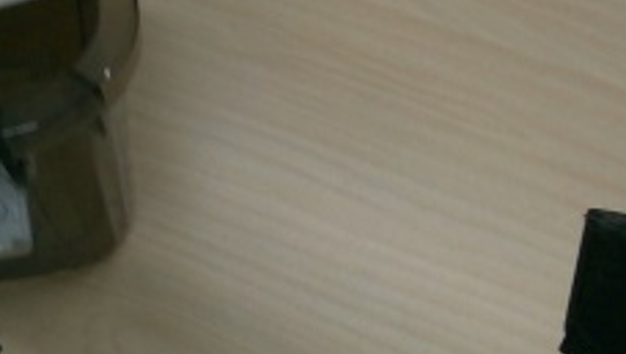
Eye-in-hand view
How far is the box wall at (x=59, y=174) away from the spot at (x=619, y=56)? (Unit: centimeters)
29.4
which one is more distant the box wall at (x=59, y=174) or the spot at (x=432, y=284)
spot at (x=432, y=284)
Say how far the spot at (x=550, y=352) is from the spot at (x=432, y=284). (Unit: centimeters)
5.1
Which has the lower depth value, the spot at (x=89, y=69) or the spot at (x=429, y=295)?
spot at (x=89, y=69)
